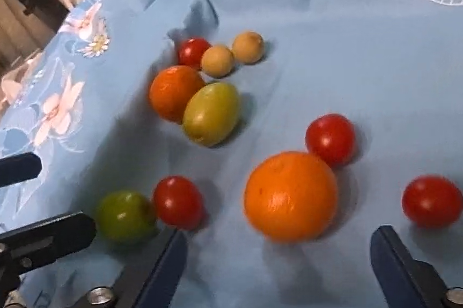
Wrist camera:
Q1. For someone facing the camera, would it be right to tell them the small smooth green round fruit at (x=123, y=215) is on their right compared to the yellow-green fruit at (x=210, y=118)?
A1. yes

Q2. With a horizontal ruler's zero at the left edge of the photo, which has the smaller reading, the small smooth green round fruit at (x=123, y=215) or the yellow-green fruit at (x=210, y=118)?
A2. the small smooth green round fruit

